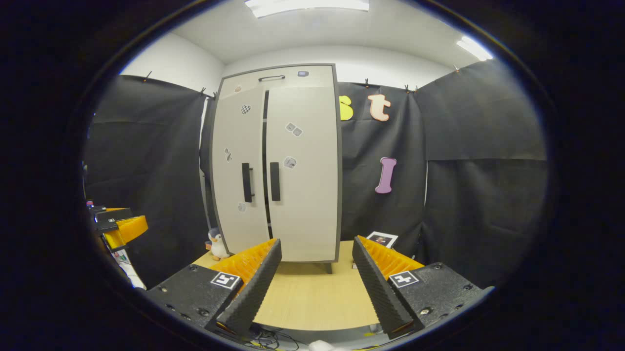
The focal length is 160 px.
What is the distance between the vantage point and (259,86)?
1.628ft

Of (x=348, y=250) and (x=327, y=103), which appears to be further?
(x=348, y=250)

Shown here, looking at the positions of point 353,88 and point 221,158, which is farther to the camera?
point 353,88

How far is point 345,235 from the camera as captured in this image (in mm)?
1097

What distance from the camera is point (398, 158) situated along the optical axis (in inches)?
40.37

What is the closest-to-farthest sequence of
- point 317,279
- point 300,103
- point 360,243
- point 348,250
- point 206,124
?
point 360,243 < point 300,103 < point 317,279 < point 348,250 < point 206,124

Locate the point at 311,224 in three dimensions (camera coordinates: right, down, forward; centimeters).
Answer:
(-0.7, 19.2, 55.5)

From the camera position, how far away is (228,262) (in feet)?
0.288

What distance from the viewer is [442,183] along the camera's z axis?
803 mm

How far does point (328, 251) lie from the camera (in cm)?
58.5

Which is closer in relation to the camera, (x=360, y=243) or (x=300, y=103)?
(x=360, y=243)

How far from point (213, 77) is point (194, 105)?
437 mm

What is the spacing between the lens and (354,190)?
107.6cm

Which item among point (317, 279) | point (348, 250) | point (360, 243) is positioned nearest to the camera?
point (360, 243)

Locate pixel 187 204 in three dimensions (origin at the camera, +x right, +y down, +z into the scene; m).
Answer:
(-0.986, 0.222, 0.916)

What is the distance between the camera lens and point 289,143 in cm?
50.0

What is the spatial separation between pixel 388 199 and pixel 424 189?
12.52 inches

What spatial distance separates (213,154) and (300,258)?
590 mm

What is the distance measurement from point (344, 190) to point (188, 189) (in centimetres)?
121.1

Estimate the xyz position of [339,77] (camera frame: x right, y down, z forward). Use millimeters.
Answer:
(225, -989, 1052)

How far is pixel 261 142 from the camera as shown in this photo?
0.499 m

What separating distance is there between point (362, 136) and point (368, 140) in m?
0.060

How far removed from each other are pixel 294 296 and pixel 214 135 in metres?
0.831
